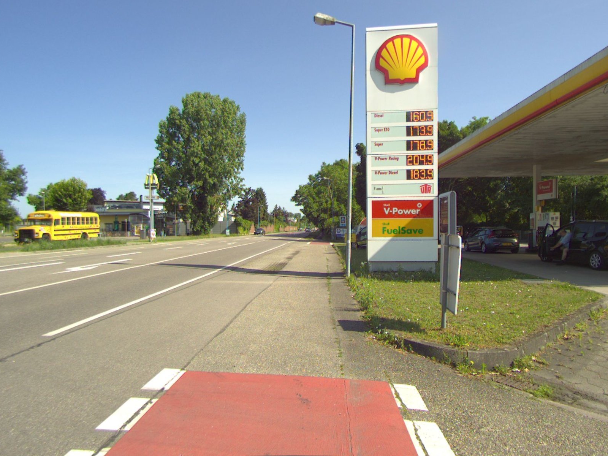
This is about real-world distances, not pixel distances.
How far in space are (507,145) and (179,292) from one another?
15999 millimetres

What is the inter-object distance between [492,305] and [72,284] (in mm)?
8700

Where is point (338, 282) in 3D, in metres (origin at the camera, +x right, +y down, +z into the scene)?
(0.87, 1.34, 9.62)

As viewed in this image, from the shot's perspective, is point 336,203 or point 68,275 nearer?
point 68,275

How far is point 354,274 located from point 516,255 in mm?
10197

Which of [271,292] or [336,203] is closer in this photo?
[271,292]

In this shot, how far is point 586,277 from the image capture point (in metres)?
10.1

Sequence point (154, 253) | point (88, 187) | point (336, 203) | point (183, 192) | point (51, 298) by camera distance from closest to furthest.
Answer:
point (51, 298) → point (154, 253) → point (88, 187) → point (336, 203) → point (183, 192)

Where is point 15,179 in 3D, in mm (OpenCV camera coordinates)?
(-53000, -8500, 67511)

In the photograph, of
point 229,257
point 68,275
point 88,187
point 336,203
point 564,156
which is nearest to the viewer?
point 68,275

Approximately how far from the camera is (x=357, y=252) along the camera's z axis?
18.2 meters

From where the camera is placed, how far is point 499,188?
1556 inches

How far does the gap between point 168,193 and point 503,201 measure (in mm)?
56536

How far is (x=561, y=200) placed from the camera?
110 ft

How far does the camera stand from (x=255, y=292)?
8.10 meters

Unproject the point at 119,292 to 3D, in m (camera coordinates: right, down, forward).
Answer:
(-3.78, 1.25, 7.54)

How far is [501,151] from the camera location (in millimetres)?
18742

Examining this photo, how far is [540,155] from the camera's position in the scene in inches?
777

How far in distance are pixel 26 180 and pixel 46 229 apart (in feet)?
161

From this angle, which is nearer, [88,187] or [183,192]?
[88,187]

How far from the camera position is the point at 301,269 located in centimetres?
1240

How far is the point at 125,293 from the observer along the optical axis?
24.4 feet

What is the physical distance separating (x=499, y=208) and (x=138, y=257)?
1362 inches
